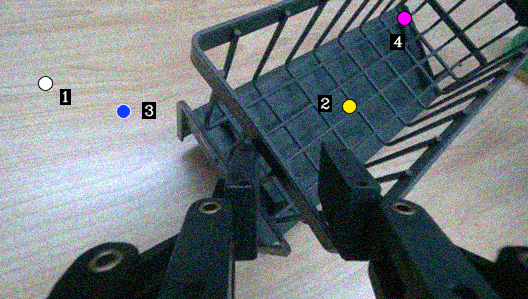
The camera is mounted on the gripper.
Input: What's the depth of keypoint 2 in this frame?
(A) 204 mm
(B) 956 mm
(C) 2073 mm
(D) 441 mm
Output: A
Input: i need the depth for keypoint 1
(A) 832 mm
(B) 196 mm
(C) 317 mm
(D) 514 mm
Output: B
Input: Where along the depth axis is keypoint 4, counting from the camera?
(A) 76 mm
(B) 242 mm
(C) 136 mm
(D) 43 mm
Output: B
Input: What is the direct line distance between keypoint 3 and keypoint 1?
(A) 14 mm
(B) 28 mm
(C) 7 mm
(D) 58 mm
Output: D
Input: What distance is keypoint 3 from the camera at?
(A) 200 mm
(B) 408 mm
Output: A
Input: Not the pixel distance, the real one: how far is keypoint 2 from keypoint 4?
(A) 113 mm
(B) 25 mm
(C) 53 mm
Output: A
